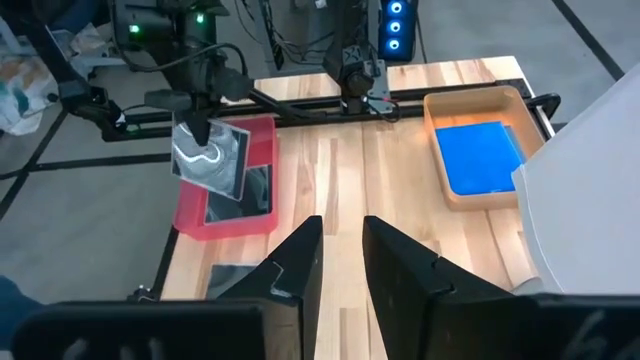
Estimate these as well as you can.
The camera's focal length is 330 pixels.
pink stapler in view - False.
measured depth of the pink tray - 60 centimeters.
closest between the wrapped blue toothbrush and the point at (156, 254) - Not found.
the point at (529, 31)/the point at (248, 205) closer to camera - The point at (248, 205).
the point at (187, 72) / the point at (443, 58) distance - 206 centimeters.
